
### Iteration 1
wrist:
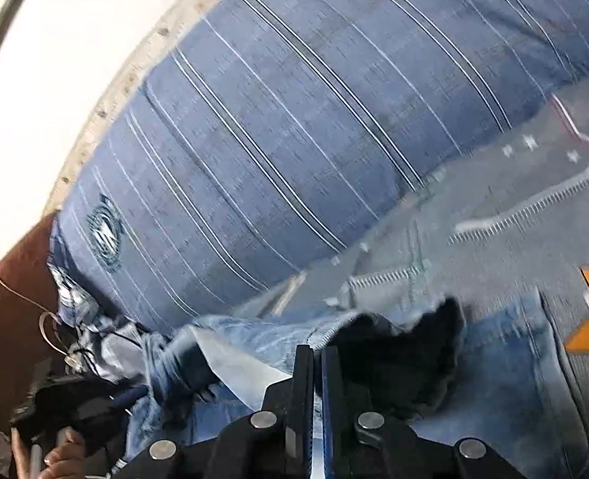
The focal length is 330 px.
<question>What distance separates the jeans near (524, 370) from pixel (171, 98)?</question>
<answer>About 609 millimetres apart.</answer>
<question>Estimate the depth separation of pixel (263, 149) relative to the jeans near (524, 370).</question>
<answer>The gap is 341 millimetres.</answer>
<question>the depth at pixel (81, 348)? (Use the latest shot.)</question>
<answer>Somewhere near 604 millimetres.</answer>
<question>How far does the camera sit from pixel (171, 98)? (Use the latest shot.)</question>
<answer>Depth: 517 millimetres.</answer>

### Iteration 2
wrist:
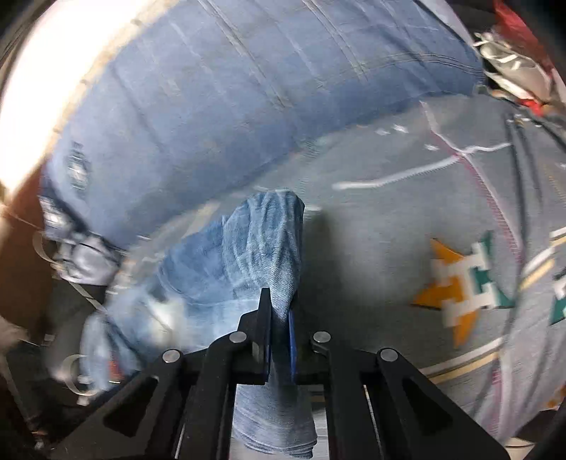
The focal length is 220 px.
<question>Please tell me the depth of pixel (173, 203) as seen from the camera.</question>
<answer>Pixel (173, 203) sits about 442 millimetres away.</answer>
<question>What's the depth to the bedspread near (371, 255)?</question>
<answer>Somewhere near 178 millimetres.</answer>
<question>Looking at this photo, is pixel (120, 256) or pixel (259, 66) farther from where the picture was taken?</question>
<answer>Looks like pixel (120, 256).</answer>
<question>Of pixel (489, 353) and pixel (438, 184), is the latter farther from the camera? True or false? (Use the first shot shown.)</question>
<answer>True</answer>
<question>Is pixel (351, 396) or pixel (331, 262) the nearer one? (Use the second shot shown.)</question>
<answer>Pixel (351, 396) is closest.</answer>
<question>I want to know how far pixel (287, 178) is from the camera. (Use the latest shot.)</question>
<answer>Close to 312 millimetres.</answer>
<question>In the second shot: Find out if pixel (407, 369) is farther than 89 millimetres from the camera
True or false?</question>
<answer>False</answer>
